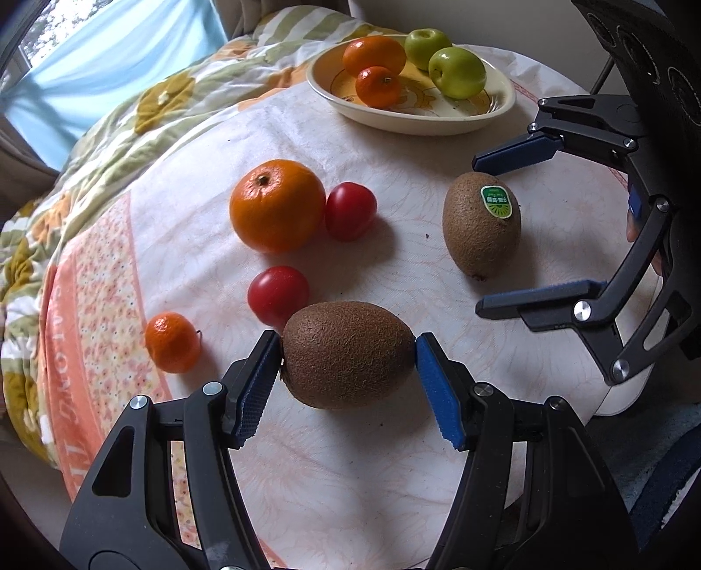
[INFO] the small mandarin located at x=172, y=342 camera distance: 12 cm
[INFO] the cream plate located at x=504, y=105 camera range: 16 cm
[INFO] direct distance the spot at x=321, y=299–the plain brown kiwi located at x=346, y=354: 6 cm
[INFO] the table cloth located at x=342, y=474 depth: 11 cm
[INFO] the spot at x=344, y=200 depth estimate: 15 cm
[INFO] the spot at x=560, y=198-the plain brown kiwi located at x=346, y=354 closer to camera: the plain brown kiwi located at x=346, y=354
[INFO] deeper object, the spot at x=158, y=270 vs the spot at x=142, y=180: the spot at x=142, y=180
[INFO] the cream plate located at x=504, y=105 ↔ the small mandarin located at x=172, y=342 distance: 29 cm
